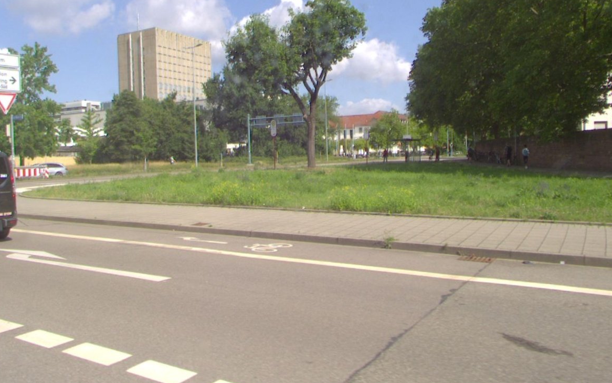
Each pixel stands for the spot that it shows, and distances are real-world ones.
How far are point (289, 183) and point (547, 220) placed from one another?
10.5 meters

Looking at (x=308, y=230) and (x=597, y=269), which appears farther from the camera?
(x=308, y=230)

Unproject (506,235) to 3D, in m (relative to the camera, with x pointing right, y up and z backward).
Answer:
(3.63, -0.75, -9.65)

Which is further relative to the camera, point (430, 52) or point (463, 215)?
point (430, 52)

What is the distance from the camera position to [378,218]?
1201 centimetres

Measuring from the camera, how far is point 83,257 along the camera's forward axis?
27.4 feet

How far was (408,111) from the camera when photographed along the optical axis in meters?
70.2

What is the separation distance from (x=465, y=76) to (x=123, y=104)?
52.3 m

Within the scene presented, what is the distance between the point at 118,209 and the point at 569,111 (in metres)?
28.2

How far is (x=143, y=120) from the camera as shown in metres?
75.0

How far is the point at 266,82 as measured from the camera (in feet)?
99.9

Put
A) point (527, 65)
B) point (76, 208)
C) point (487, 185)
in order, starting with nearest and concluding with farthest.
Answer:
point (76, 208) → point (487, 185) → point (527, 65)

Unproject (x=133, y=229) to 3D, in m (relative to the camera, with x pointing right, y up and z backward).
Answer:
(-4.05, -0.84, -11.91)

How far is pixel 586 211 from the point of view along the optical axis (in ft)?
36.7

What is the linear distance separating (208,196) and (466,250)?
27.9 ft

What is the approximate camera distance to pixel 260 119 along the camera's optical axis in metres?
78.9

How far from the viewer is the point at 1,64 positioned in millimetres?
17619

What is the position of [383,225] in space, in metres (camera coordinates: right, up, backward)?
(1.61, -0.68, -11.01)

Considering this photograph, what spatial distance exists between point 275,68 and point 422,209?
20.0 metres

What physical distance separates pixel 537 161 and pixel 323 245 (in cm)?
3399

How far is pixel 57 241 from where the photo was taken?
10117mm

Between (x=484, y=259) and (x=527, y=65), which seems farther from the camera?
(x=527, y=65)

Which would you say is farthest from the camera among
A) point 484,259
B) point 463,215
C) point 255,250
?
point 463,215
